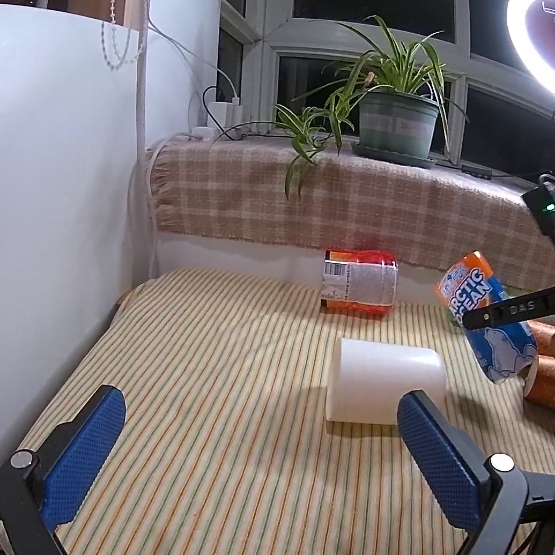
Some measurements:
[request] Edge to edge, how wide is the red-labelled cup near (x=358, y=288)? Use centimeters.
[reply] about 9 cm
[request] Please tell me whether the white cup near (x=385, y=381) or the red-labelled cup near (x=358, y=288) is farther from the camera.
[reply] the red-labelled cup
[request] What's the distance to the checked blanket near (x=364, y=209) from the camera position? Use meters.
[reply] about 0.42 m
